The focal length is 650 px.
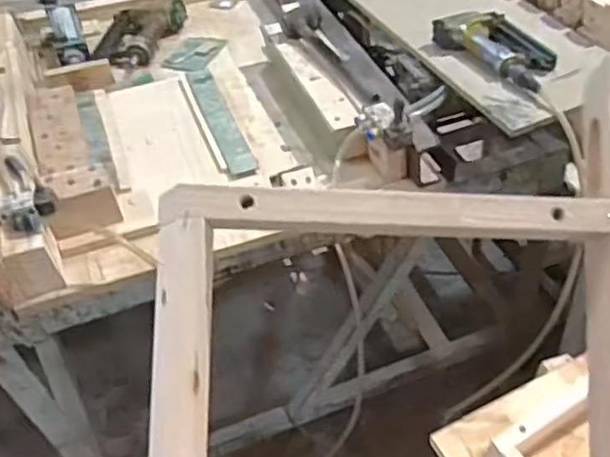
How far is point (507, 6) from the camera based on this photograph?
4.083 feet

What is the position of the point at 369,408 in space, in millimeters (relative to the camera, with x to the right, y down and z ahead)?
(160, 447, 1579)

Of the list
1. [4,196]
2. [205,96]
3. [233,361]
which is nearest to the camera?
[4,196]

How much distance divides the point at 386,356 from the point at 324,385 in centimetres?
52.1

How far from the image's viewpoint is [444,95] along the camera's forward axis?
43.40 inches

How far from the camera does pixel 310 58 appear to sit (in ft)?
4.126

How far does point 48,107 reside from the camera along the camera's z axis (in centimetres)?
124.8

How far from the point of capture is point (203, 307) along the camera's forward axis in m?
0.394

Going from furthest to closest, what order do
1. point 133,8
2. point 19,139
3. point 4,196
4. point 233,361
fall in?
point 233,361 > point 133,8 > point 19,139 > point 4,196

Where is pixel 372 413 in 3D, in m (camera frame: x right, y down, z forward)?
(0.166, 0.458, 1.572)

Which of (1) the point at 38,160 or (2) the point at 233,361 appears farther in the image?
(2) the point at 233,361

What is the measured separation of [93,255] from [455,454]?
60.5cm

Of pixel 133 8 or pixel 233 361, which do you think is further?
pixel 233 361

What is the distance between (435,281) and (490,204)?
5.387 feet

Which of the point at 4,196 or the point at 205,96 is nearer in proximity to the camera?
the point at 4,196

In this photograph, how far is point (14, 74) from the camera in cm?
130.1

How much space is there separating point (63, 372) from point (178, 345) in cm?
99.1

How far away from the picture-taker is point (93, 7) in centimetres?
157.5

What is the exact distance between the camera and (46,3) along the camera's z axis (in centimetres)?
150.4

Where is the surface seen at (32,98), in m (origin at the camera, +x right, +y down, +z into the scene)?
(-0.479, -0.228, 1.266)

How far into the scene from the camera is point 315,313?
2.028 m

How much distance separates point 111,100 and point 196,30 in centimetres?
32.6

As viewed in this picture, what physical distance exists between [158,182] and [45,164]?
0.168 m
